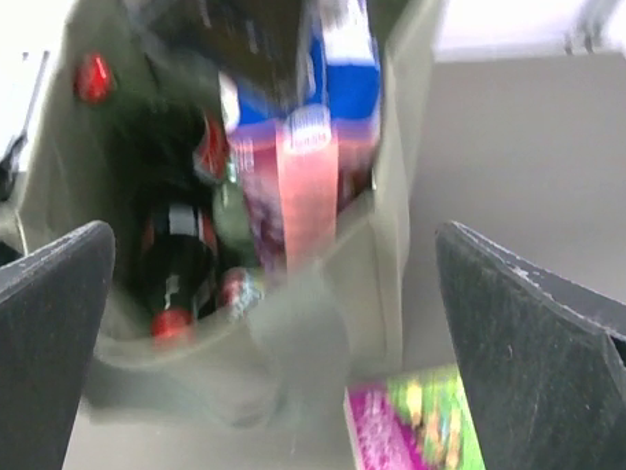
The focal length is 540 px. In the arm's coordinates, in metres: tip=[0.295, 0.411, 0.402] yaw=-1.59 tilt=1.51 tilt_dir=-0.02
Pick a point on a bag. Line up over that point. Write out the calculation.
Bag: pixel (269, 366)
Spot straight below the gripper: (275, 405)
Gap right in the image ≈ -0.003 m
Gap up in the image ≈ 0.008 m
Image right, in the arm's axes = (cos(yaw), sin(yaw)) = (cos(-1.59), sin(-1.59)) = (-0.019, -1.000)
Image up, in the arm's axes = (-sin(yaw), cos(yaw)) = (1.000, -0.019)
Move = gap right * image right + gap up * image up = -0.003 * (-0.019, -1.000) + 0.008 * (1.000, -0.019) = (0.008, 0.003) m
Goal = tip + move = (0.295, 0.411) + (0.008, 0.003) = (0.303, 0.414) m
Distance to move = sqrt(0.008^2 + 0.003^2) = 0.009 m
Lined up before the move (within 0.02 m)? 0.009 < 0.02, so yes
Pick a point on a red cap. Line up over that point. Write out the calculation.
Red cap: pixel (92, 81)
Spot straight below the gripper: (275, 405)
Gap right in the image ≈ -0.117 m
Gap up in the image ≈ 0.169 m
Image right, in the arm's axes = (cos(yaw), sin(yaw)) = (cos(-1.59), sin(-1.59)) = (-0.019, -1.000)
Image up, in the arm's axes = (-sin(yaw), cos(yaw)) = (1.000, -0.019)
Move = gap right * image right + gap up * image up = -0.117 * (-0.019, -1.000) + 0.169 * (1.000, -0.019) = (0.171, 0.114) m
Goal = tip + move = (0.295, 0.411) + (0.171, 0.114) = (0.466, 0.525) m
Distance to move = sqrt(0.171^2 + 0.114^2) = 0.206 m
Lined up before the move (within 0.02 m)? 0.206 >= 0.02, so no
